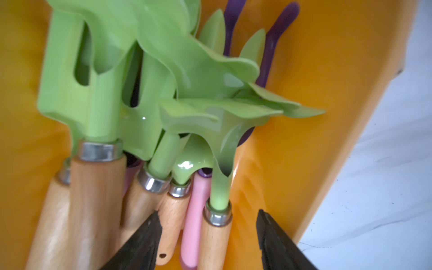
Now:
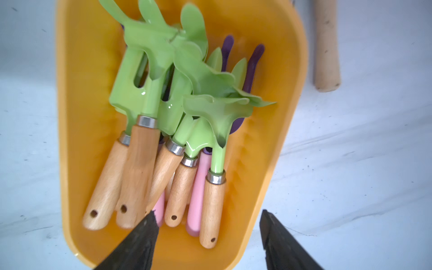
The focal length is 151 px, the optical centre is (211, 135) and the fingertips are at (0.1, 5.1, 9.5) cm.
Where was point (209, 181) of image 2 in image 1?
[209, 221]
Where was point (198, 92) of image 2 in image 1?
[186, 91]
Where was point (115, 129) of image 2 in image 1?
[60, 147]
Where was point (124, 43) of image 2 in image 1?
[46, 3]
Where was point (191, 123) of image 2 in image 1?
[176, 143]
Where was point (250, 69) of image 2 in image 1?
[268, 48]
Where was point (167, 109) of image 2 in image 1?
[138, 120]
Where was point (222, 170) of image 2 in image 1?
[226, 205]
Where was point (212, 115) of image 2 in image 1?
[210, 130]
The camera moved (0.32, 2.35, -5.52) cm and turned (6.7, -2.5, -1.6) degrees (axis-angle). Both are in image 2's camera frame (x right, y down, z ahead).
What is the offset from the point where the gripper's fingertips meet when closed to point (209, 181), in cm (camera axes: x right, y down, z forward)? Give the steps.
In image 1: (209, 221)
Lens distortion: small
With the camera's turn undone = (209, 221) rotated by (-6.7, 2.5, 1.6) degrees = (213, 246)
Shift in y = 246 - 181 = 65 px
Pixels from centre = 246 - 135 = 111 px
Depth = (focal length · move down - pixels from centre · move ahead) / shift = (151 · 2.35 - 111 · (-5.52)) / 65 = (354.85 - (-612.72)) / 65 = 967.57 / 65 = 14.9 cm
Right of the camera ≈ -0.1 cm
Down from the camera ≈ 4.3 cm
From the fingertips = (right, down, depth) - fingertips = (-0.1, 4.3, 14.9) - (0.1, 5.1, 9.5) = (-0.2, -0.8, 5.4) cm
If I closed now, would that point be between the fingertips? no
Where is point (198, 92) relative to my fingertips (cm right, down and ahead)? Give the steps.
In image 1: (186, 91)
Lens distortion: small, but non-square pixels can throw off triangulation
Estimated depth ≈ 12.8 cm
Right of the camera ≈ -1.1 cm
Down from the camera ≈ -3.3 cm
From the fingertips = (right, down, depth) - fingertips = (-1.1, -3.3, 12.8) - (0.1, 5.1, 9.5) = (-1.2, -8.4, 3.3) cm
If I closed now, would that point be between the fingertips? no
